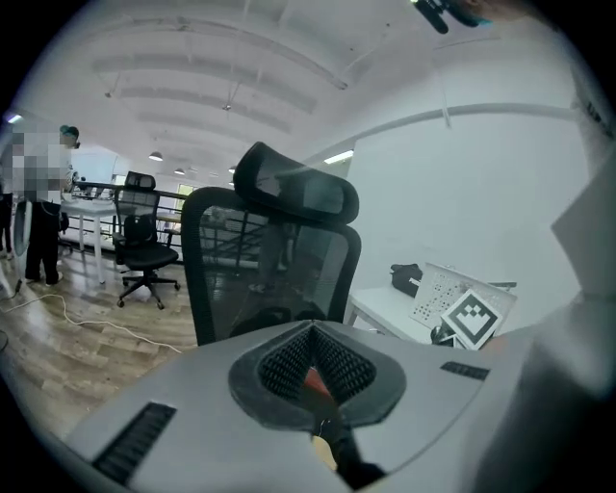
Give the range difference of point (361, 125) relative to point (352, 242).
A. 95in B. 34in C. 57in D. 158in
B.
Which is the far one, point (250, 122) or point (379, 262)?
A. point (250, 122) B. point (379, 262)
A.
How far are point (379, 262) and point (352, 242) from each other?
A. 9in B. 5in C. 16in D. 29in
D.
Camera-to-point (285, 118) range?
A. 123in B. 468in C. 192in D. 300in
A.
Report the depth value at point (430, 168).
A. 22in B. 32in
B.
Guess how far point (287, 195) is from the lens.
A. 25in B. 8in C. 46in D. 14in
D.
